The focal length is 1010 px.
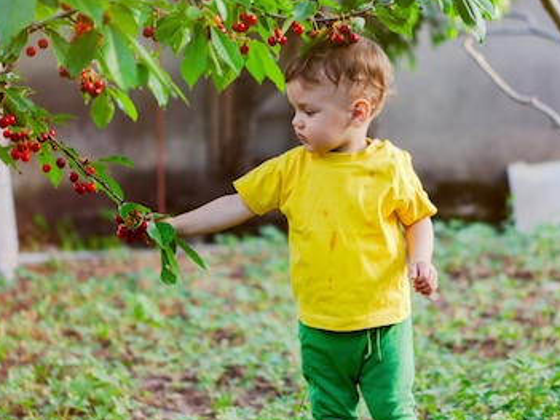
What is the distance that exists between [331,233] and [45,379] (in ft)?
6.25

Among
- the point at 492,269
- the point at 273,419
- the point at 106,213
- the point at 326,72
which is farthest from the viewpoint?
the point at 106,213

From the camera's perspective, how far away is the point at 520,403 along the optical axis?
3123 mm

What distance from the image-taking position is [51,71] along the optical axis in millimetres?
7137

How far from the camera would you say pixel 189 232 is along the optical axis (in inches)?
100

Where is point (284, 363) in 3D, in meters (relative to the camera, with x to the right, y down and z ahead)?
(0.02, 0.63, 4.17)

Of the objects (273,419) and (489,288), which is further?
(489,288)

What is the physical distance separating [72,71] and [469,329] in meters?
3.24

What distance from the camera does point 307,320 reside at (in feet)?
8.34

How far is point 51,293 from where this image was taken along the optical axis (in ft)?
17.8

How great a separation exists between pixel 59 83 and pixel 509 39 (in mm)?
3353

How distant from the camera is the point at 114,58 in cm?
174

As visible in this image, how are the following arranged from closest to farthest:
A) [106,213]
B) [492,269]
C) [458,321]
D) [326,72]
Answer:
[326,72] < [458,321] < [492,269] < [106,213]

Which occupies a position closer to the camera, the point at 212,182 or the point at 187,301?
the point at 187,301

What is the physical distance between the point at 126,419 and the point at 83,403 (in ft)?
0.64

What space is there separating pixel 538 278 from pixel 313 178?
11.4ft

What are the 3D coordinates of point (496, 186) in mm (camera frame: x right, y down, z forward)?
(1669, -185, 7728)

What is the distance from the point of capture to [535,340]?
4467 millimetres

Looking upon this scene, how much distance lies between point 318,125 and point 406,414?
769mm

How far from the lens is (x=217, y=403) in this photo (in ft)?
12.1

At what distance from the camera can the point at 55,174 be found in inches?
104

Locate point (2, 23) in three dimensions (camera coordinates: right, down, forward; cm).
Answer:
(-44, -29, 163)

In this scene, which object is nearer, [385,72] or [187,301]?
[385,72]
